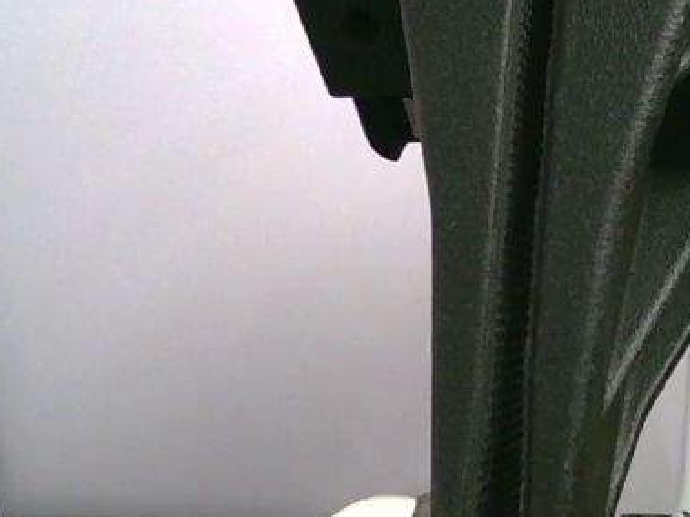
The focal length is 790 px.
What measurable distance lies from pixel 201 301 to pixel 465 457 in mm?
793

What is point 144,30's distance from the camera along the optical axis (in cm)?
82.0

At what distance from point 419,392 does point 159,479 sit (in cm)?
31.3

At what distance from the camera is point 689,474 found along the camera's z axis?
1.385ft

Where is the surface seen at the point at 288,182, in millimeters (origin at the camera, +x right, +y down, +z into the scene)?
(-51, -73, 809)

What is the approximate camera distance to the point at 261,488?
88.1 cm

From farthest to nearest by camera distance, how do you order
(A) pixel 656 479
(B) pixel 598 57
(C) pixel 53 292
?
1. (C) pixel 53 292
2. (A) pixel 656 479
3. (B) pixel 598 57

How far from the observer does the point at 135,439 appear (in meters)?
0.912

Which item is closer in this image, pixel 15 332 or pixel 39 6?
pixel 39 6

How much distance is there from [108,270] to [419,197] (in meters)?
0.336

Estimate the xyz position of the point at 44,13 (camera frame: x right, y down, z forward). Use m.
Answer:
(-0.278, -0.231, 0.844)

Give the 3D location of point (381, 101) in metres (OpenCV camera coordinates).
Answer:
(0.007, -0.028, 0.146)

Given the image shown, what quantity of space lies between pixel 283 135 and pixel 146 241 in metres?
0.183

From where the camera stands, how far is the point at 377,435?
0.832m

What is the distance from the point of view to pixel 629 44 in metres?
0.076

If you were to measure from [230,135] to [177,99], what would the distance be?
0.199 feet

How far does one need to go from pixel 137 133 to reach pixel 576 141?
31.63 inches

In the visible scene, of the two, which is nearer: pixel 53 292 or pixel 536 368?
pixel 536 368

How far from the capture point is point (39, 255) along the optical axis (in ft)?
2.948

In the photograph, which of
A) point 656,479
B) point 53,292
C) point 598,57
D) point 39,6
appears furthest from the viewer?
point 53,292

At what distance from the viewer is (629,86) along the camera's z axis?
75 mm

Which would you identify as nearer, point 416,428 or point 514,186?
point 514,186

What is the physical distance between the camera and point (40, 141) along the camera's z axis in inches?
34.33
